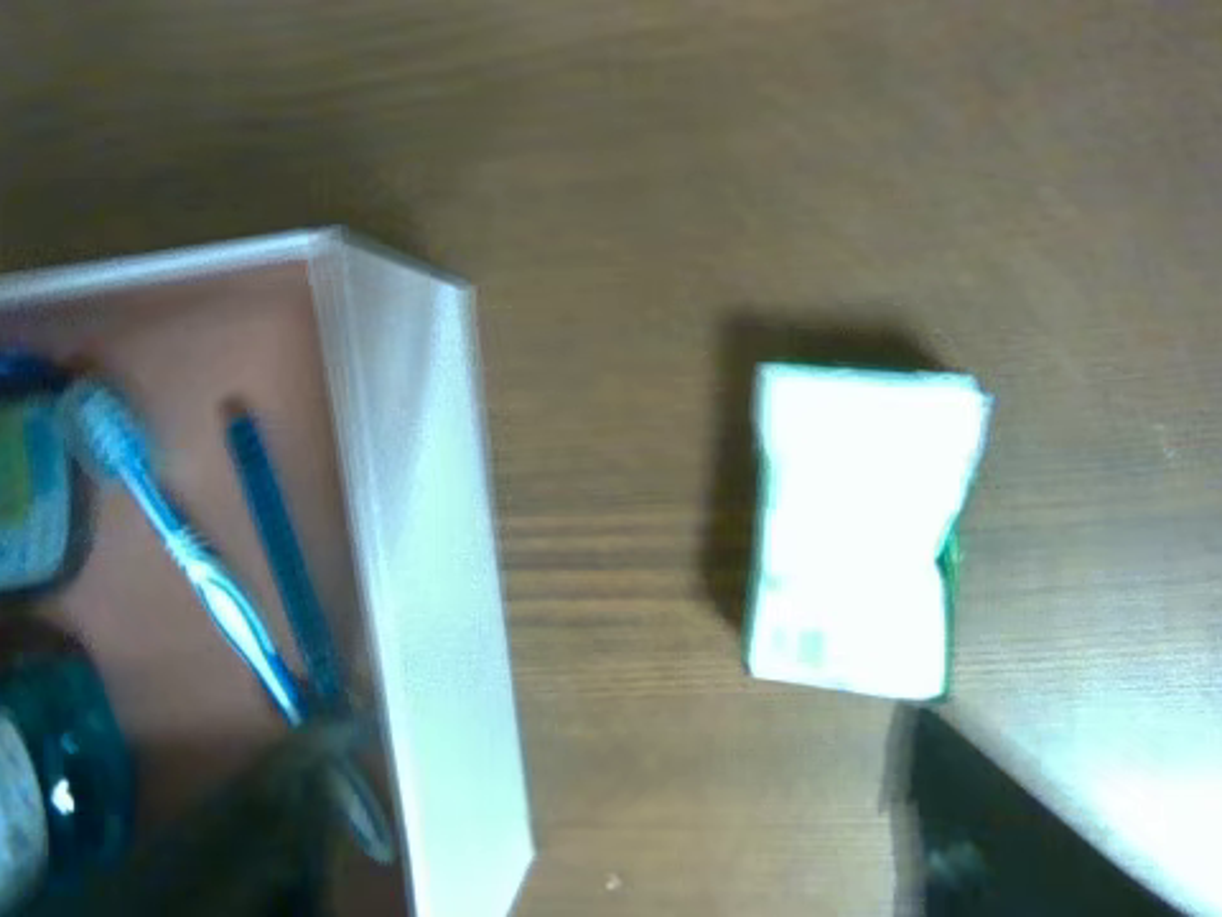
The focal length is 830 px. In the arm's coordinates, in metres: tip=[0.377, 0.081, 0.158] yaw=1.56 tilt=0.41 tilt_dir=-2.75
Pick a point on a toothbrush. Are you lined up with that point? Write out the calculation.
Toothbrush: pixel (103, 434)
Going straight down, the gripper lands at: (676, 538)
Error right in the image ≈ -0.184 m
Error up in the image ≈ 0.031 m
Image right, in the arm's axes = (cos(yaw), sin(yaw)) = (cos(1.56), sin(1.56)) = (0.011, 1.000)
Image up, in the arm's axes = (-sin(yaw), cos(yaw)) = (-1.000, 0.011)
Move = error right · image right + error up · image up = -0.184 · (0.011, 1.000) + 0.031 · (-1.000, 0.011) = (-0.033, -0.184) m
Target = tip + move = (0.377, 0.081) + (-0.033, -0.184) = (0.344, -0.103) m
Distance to move = √((-0.033)² + (-0.184)²) = 0.187 m
Lined up (within 0.02 m)? 0.187 ≥ 0.02, so no
